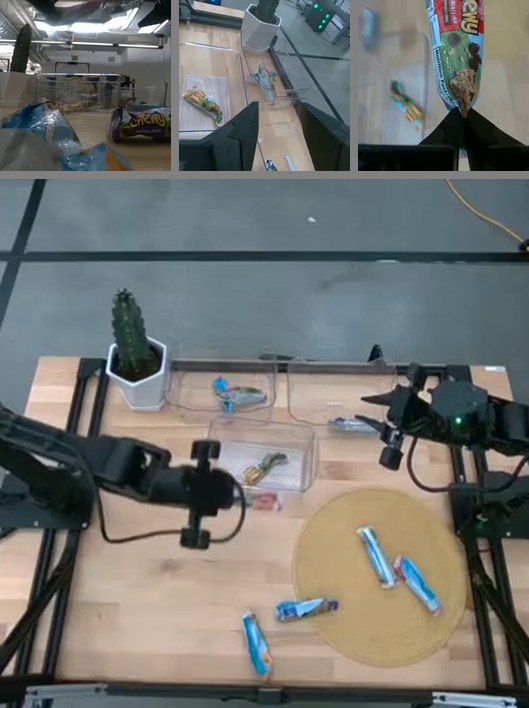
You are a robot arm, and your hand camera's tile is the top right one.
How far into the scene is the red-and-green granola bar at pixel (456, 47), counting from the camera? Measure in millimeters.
97 millimeters
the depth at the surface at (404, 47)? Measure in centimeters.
38.7 centimeters
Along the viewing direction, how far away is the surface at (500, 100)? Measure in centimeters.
28.4 centimeters
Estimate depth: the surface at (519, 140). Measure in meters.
0.258 meters
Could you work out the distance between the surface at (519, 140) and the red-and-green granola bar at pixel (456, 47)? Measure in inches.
9.1 inches
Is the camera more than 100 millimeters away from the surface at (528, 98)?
Yes
